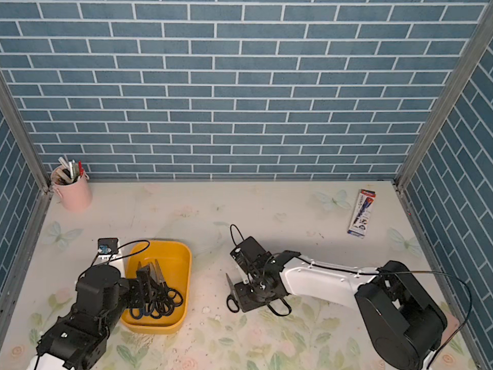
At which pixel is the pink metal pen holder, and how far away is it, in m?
(78, 196), 1.102 m
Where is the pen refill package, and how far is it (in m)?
(358, 226), 1.104 m
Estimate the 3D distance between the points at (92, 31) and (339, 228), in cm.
84.9
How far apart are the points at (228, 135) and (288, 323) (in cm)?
56.1
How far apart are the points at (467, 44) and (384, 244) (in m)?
0.55
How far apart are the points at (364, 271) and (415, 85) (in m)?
0.69
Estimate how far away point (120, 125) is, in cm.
110.2
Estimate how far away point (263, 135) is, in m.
1.13
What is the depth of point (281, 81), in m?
0.99
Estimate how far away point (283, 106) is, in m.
1.05
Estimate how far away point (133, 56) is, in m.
0.94
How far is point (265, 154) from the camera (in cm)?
118.7
